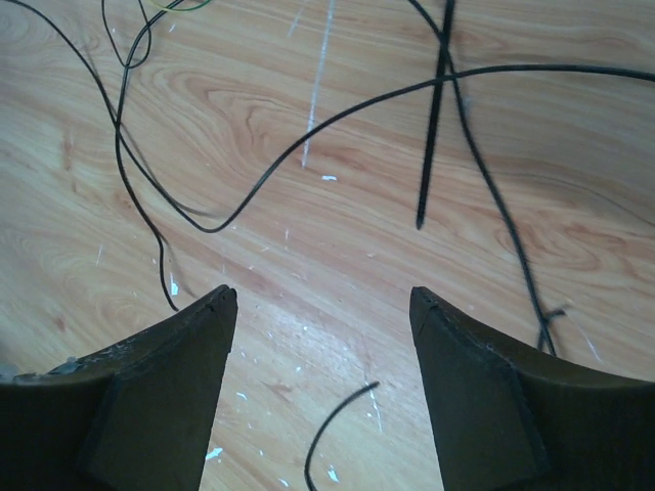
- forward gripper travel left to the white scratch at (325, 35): 6.3 in
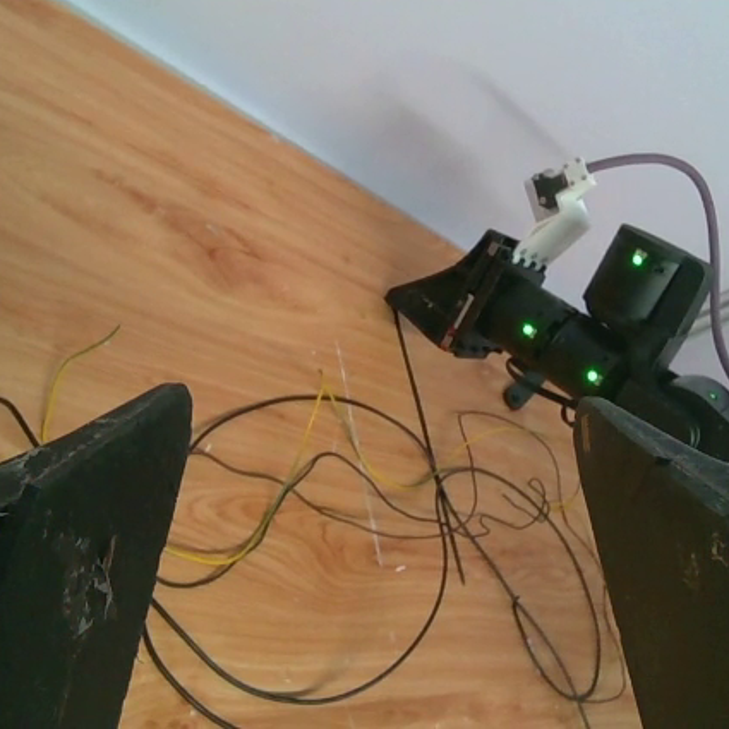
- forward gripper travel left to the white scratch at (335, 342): 9.4 in
